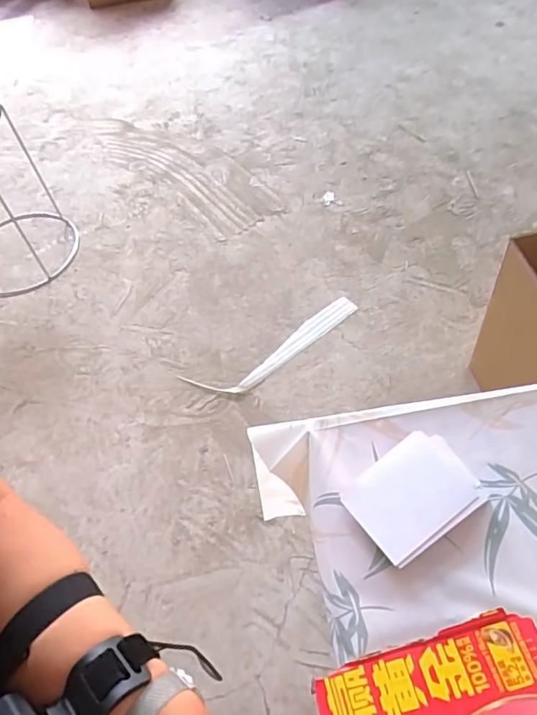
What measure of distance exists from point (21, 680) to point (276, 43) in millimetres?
2473

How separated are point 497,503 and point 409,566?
4.49 inches

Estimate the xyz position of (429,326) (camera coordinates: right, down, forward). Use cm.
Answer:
(40.8, -7.8, 133.4)

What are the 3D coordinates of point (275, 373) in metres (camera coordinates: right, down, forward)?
(0.017, 0.039, 1.276)

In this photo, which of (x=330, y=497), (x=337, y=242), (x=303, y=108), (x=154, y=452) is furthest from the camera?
(x=303, y=108)

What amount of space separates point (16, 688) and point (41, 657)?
2.0cm

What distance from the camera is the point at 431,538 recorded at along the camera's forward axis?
1.630 ft

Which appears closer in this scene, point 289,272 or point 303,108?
point 289,272

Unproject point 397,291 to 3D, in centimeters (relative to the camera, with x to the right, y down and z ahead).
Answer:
(34.6, -17.6, 140.6)

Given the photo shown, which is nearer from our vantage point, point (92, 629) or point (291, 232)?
point (92, 629)

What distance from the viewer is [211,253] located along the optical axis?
150.6 cm

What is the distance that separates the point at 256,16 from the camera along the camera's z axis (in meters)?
2.375

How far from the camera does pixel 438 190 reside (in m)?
1.645

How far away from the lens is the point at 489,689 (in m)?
0.442

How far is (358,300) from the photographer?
1390 mm

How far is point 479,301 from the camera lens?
1.361m

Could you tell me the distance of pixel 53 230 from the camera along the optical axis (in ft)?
5.448

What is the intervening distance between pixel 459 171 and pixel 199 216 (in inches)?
33.36

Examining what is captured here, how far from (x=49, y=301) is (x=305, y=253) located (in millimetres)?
744

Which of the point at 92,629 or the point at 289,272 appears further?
the point at 289,272

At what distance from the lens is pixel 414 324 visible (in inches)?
52.71

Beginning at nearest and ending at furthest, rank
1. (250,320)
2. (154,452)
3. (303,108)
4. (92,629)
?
(92,629)
(154,452)
(250,320)
(303,108)

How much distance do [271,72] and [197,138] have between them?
22.19 inches
